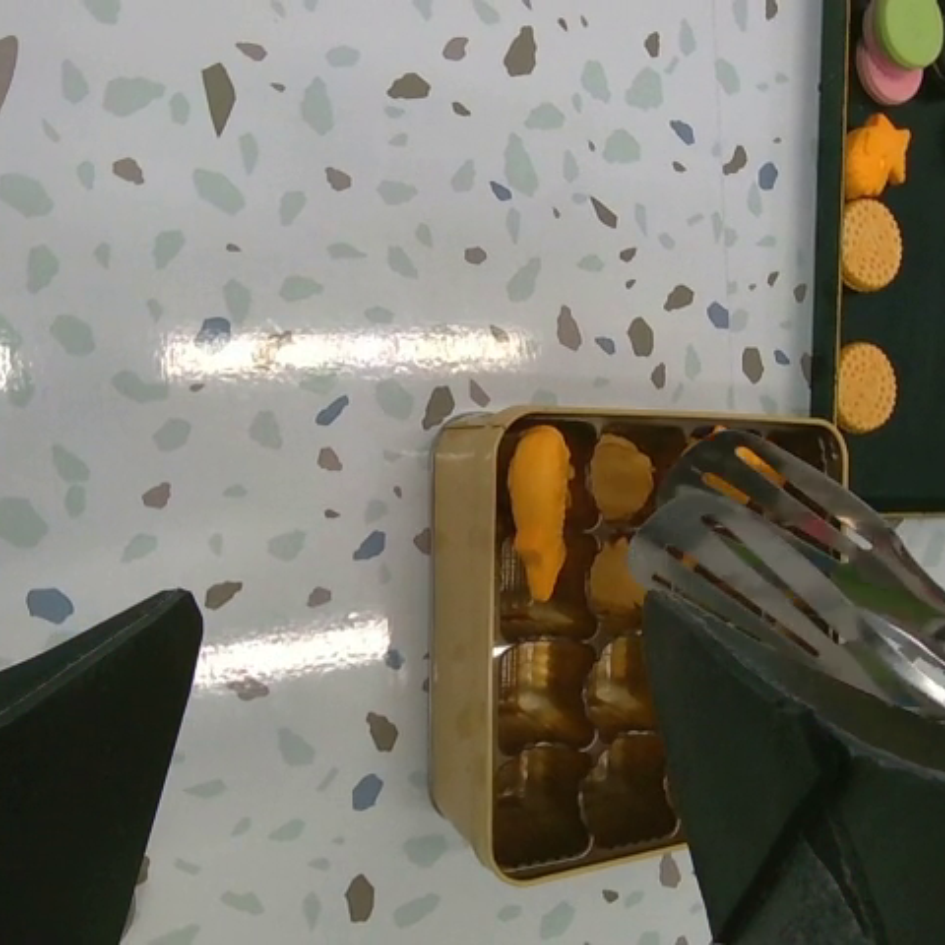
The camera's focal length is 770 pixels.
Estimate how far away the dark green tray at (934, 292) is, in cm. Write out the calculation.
Physical size ≈ 24.8 cm
Edge pixels: (927, 512), (941, 89)
Size in the image = √((941 - 927)² + (512 - 89)²) = 423 px
Distance from the camera = focal length × physical size / size in the image = 770 × 24.8 / 423 = 45.1 cm
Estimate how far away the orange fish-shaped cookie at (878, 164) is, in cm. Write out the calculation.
Physical size ≈ 4.2 cm
Edge pixels: (878, 115), (878, 195)
Size in the image = 195 - 115 = 80 px
Distance from the camera = focal length × physical size / size in the image = 770 × 4.2 / 80 = 40.4 cm
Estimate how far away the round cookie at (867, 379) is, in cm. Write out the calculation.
Physical size ≈ 4.7 cm
Edge pixels: (867, 343), (867, 432)
Size in the image = 432 - 343 = 89 px
Distance from the camera = focal length × physical size / size in the image = 770 × 4.7 / 89 = 40.7 cm
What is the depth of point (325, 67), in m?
0.304
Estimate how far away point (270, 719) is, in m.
0.304
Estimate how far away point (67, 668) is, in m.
0.100
